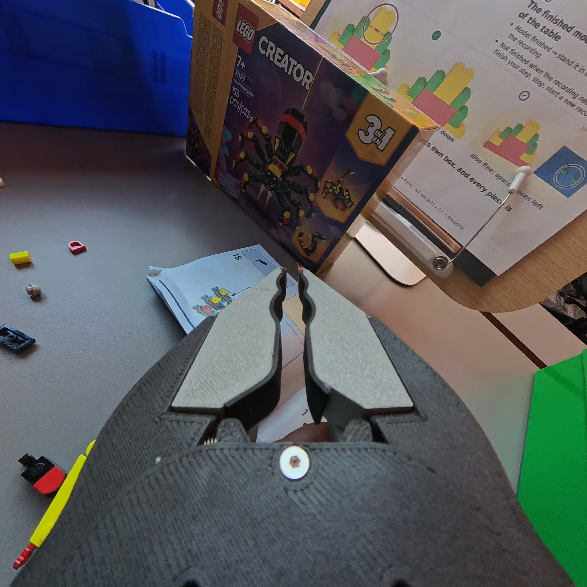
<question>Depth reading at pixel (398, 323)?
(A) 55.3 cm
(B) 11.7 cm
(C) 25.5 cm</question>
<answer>(C)</answer>
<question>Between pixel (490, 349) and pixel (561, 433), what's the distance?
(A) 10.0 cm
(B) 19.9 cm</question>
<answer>(A)</answer>
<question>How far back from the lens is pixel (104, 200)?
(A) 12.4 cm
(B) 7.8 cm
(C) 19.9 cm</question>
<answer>(C)</answer>
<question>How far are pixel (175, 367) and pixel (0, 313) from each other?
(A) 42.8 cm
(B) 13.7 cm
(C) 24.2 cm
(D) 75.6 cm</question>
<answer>(B)</answer>
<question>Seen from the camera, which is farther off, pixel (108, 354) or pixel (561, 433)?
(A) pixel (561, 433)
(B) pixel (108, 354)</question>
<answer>(A)</answer>
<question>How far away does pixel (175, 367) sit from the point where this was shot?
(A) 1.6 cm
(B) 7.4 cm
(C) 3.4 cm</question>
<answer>(B)</answer>
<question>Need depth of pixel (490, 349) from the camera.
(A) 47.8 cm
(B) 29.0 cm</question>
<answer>(B)</answer>
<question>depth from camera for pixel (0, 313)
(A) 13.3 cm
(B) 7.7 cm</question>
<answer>(A)</answer>
